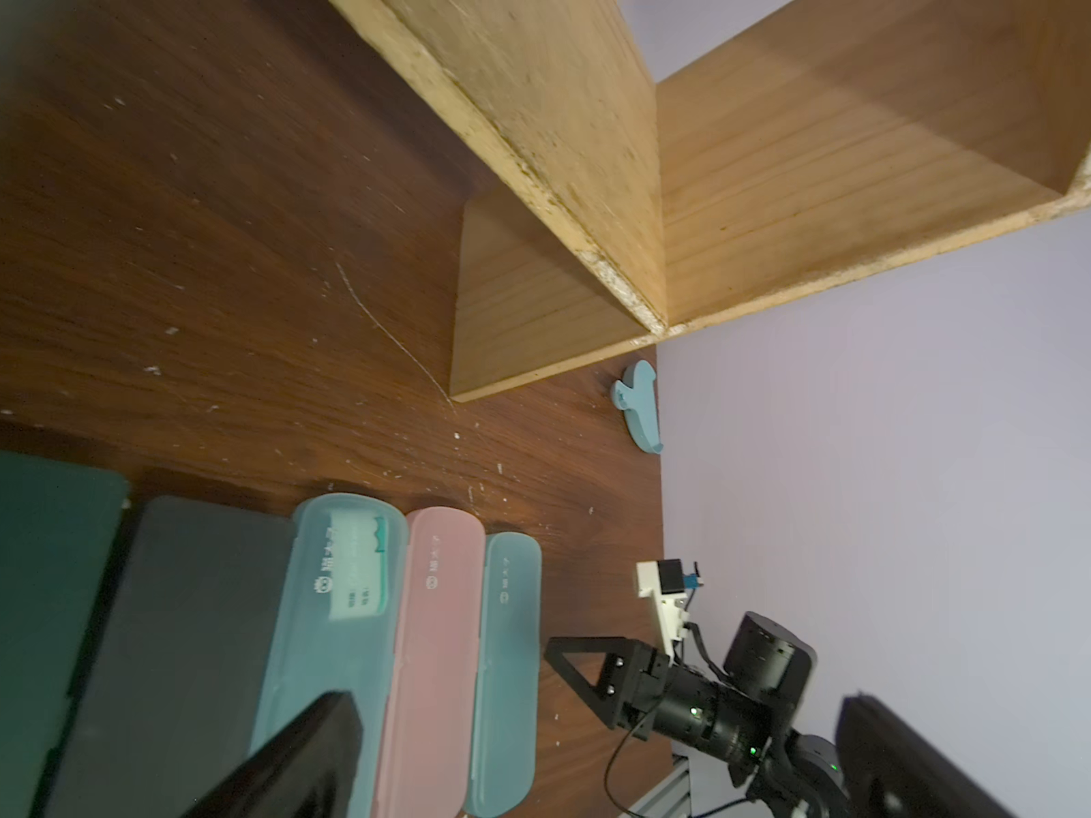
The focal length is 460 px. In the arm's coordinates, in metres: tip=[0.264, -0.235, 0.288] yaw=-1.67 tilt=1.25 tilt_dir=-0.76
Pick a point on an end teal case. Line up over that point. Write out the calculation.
End teal case: at (504, 731)
Spot straight below the gripper: (132, 673)
Gap right in the image: about 0.263 m
Gap up in the image: about -0.055 m
Image right, in the arm's axes = (cos(yaw), sin(yaw)) = (cos(-1.67), sin(-1.67)) = (-0.099, -0.995)
Image up, in the arm's axes = (-sin(yaw), cos(yaw)) = (0.995, -0.099)
Move = gap right * image right + gap up * image up = 0.263 * (-0.099, -0.995) + (-0.055) * (0.995, -0.099) = (-0.081, -0.256) m
Target = tip + move = (0.264, -0.235) + (-0.081, -0.256) = (0.183, -0.491) m
Distance to move = sqrt((-0.081)^2 + (-0.256)^2) = 0.269 m
Lined up to begin with (within 0.02 m)? 0.269 >= 0.02, so no
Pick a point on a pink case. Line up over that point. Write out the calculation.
Pink case: at (423, 774)
Spot straight below the gripper: (132, 673)
Gap right in the image: about 0.180 m
Gap up in the image: about -0.071 m
Image right, in the arm's axes = (cos(yaw), sin(yaw)) = (cos(-1.67), sin(-1.67)) = (-0.099, -0.995)
Image up, in the arm's axes = (-sin(yaw), cos(yaw)) = (0.995, -0.099)
Move = gap right * image right + gap up * image up = 0.180 * (-0.099, -0.995) + (-0.071) * (0.995, -0.099) = (-0.088, -0.172) m
Target = tip + move = (0.264, -0.235) + (-0.088, -0.172) = (0.176, -0.407) m
Distance to move = sqrt((-0.088)^2 + (-0.172)^2) = 0.193 m
Lined up to begin with (within 0.02 m)? 0.193 >= 0.02, so no
